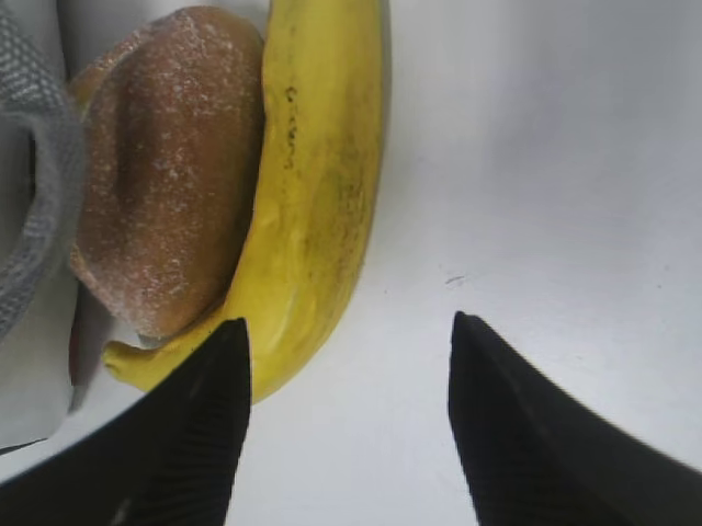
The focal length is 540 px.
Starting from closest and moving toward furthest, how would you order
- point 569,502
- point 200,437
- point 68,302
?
point 569,502, point 200,437, point 68,302

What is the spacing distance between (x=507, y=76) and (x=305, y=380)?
0.134m

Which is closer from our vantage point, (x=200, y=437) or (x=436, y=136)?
(x=200, y=437)

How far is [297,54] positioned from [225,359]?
10.1 cm

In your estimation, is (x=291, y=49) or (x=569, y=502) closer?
(x=569, y=502)

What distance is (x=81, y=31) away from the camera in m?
0.239

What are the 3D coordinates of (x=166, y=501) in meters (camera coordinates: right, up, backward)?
(-0.024, -0.033, -0.069)

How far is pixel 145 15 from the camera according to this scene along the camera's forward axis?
22.7 cm

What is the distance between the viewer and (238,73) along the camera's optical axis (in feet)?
0.556

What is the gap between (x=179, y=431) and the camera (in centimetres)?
7.6

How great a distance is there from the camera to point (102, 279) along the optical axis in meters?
0.169

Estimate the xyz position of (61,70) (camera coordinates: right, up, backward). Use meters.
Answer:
(-0.123, 0.073, -0.229)

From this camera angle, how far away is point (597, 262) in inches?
6.68

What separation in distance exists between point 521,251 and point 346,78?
7.9 centimetres

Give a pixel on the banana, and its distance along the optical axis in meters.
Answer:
(313, 197), 0.160 meters

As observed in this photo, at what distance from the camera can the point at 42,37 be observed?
8.59 inches

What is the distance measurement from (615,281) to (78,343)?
0.230 m

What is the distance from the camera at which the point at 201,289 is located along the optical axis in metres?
0.177

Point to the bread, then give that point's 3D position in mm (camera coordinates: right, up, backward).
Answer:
(165, 163), at (-53, 22, -152)
